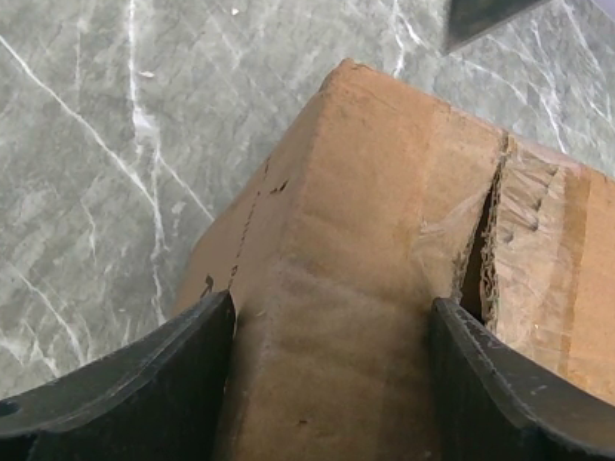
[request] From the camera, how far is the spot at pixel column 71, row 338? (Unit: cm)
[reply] 30.8
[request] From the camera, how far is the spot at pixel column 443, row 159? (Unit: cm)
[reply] 15.7
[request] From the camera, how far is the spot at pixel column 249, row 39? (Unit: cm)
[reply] 38.8
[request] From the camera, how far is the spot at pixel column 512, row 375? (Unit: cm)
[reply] 9.0
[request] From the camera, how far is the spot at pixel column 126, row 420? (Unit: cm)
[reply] 8.3
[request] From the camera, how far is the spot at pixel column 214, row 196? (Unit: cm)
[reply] 35.3
